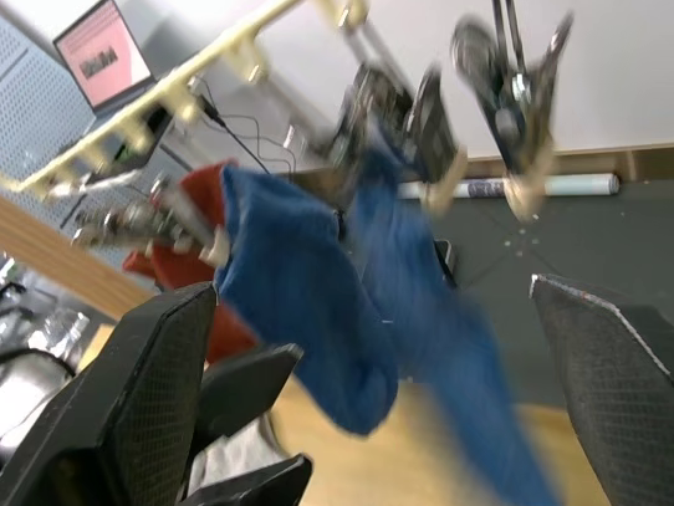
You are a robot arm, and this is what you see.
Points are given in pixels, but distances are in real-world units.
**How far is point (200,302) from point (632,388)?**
3.0in.

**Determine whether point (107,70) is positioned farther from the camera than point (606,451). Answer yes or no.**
Yes.

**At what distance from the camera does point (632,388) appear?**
2.8in.

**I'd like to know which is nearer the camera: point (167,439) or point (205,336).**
Point (167,439).

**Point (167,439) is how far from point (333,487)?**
11.1in.

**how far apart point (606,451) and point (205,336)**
2.9in.

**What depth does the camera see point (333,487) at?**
12.8in.

